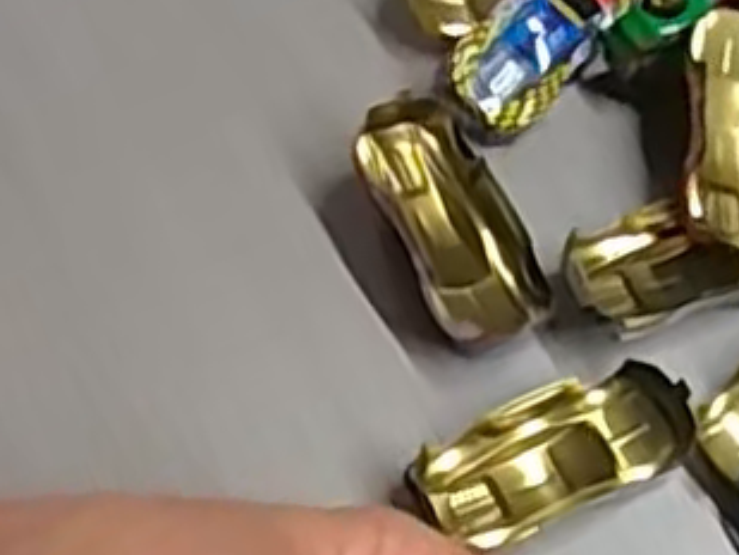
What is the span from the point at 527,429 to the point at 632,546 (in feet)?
0.116

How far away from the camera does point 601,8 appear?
360 millimetres

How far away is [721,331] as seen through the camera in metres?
0.338

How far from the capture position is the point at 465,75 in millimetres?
352

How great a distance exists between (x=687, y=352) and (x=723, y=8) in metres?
0.086

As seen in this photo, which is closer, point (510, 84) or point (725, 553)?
point (725, 553)

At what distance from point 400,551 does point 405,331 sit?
0.101 metres

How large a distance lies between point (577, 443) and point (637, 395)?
0.018 m

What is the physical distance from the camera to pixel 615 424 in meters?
0.327

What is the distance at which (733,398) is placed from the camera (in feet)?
1.080

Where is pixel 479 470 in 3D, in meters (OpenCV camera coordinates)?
(0.025, 0.044, 0.322)

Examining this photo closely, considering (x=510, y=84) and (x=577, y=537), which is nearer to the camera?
(x=577, y=537)

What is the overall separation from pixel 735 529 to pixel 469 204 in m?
0.100

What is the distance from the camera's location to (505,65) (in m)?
0.355

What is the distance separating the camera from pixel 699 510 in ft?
1.049

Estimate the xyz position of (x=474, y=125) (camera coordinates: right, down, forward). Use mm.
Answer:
(26, -38, 355)

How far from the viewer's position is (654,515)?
320 millimetres

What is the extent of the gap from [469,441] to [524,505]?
0.064 feet

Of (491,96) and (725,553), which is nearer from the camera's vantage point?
(725,553)

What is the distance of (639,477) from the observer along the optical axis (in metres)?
0.319

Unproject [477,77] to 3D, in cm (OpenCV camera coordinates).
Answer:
(2.7, -5.0, 35.2)
